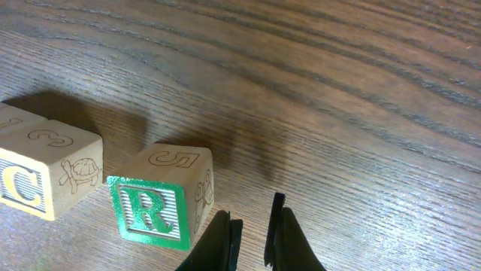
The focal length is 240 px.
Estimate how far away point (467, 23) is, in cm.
7.4
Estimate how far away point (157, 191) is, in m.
0.09
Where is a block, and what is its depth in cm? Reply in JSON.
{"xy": [161, 185], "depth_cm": 8.5}
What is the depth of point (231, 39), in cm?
8.9
